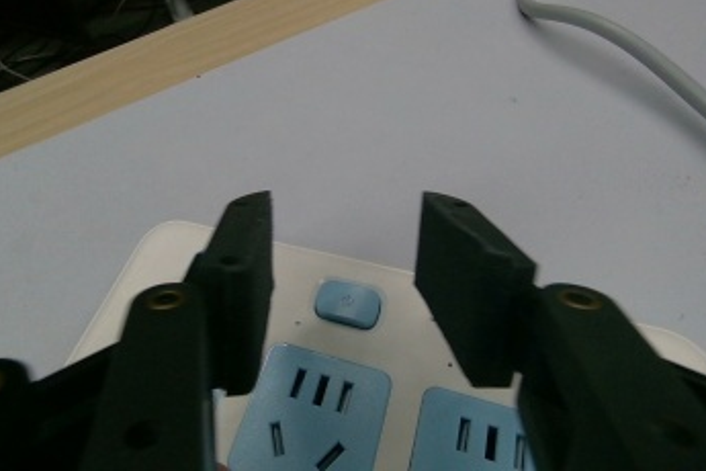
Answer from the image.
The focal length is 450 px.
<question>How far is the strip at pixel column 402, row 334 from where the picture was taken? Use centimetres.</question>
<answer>That's 12 centimetres.</answer>
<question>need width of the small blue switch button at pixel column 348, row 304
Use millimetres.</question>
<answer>I'd say 13 millimetres.</answer>
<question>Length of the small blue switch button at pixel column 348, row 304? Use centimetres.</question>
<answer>2 centimetres.</answer>
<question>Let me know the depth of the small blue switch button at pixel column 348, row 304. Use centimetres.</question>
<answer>Roughly 13 centimetres from the viewpoint.</answer>
